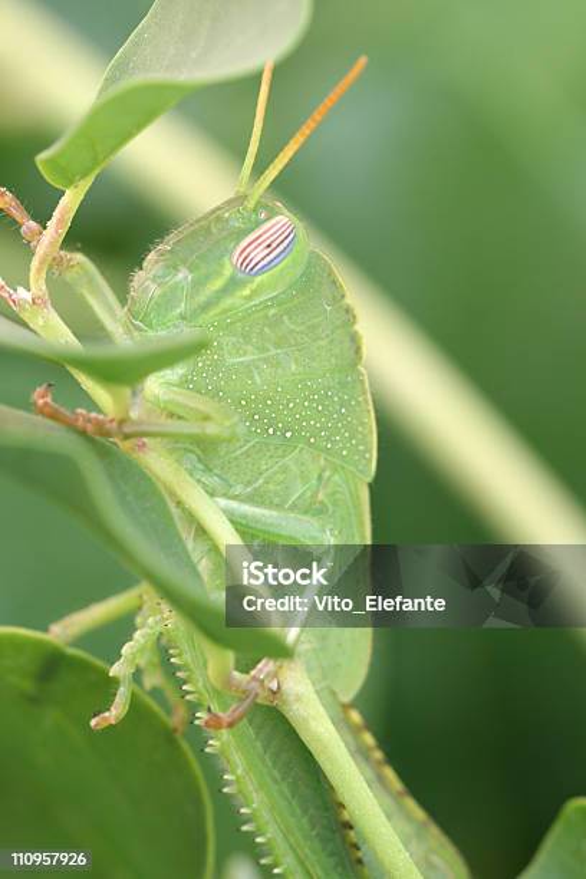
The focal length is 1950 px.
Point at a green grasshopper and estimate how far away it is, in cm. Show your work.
Location: (259, 385)
Edge pixels: (264, 69), (339, 695)
Apparent span = √((339 − 264)² + (695 − 69)²) = 630 px
Real span ≈ 3.1 cm
Distance from the camera = focal length × real span ÷ apparent span = 1950 × 3.1 ÷ 630 = 9.6 cm
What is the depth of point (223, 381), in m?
0.095
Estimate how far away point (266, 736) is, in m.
0.091
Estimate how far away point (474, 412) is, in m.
0.126
